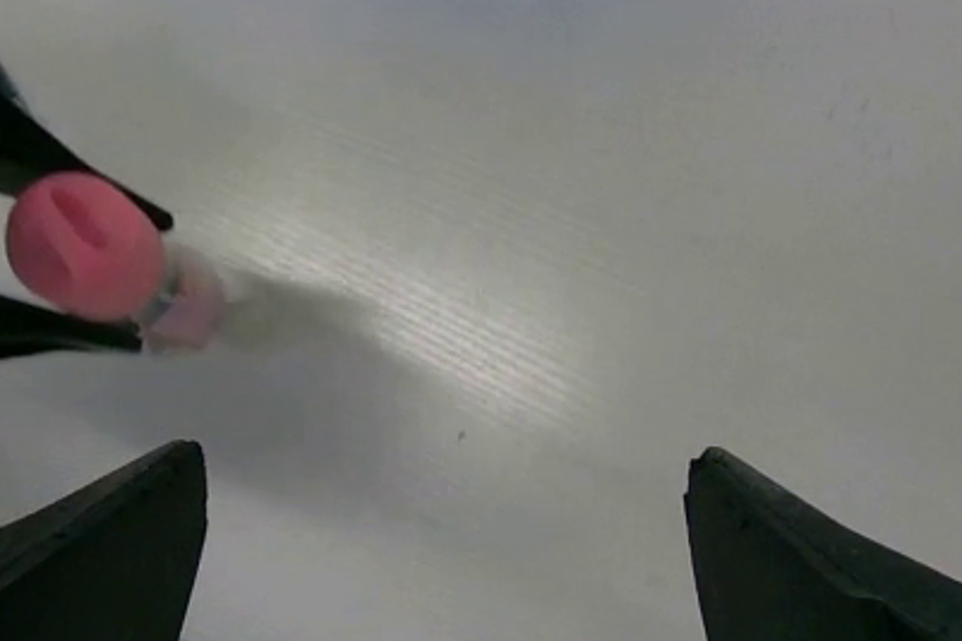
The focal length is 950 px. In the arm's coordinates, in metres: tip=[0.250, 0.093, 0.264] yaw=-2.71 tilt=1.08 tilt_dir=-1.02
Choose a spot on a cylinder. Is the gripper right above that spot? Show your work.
Cylinder: pixel (87, 243)
Spot straight below the gripper: (602, 508)
Gap right in the image ≈ -0.144 m
Gap up in the image ≈ 0.077 m
Image right, in the arm's axes = (cos(yaw), sin(yaw)) = (cos(-2.71), sin(-2.71)) = (-0.908, -0.418)
Image up, in the arm's axes = (-sin(yaw), cos(yaw)) = (0.418, -0.908)
Move = gap right × image right + gap up × image up = -0.144 × (-0.908, -0.418) + 0.077 × (0.418, -0.908) = (0.163, -0.010) m
Target = tip + move = (0.250, 0.093) + (0.163, -0.010) = (0.413, 0.083) m
Length of the move = √(0.163² + (-0.010)²) = 0.163 m
Lined up (within 0.02 m)? 0.163 ≥ 0.02, so no
